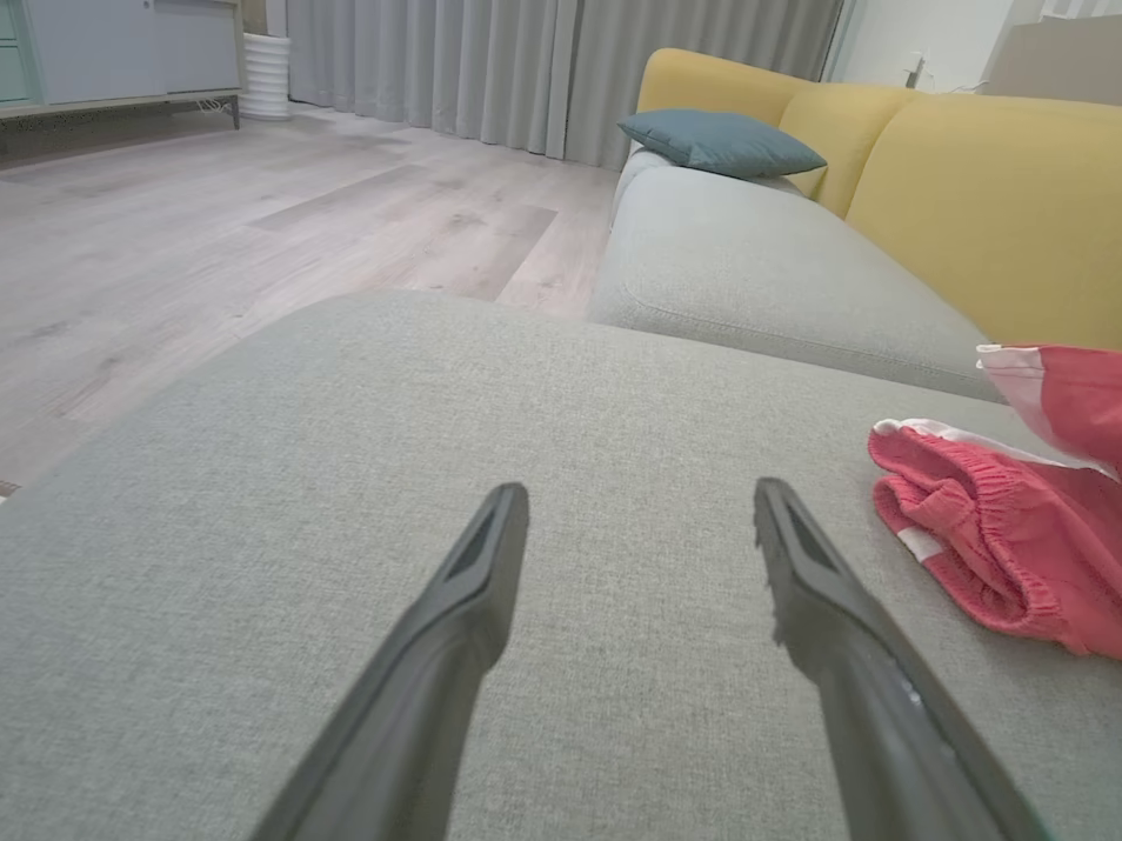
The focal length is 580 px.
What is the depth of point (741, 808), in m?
0.184
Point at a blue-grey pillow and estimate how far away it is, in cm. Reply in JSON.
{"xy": [723, 142], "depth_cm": 161.0}
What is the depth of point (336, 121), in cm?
307.9
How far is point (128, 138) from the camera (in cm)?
203.8
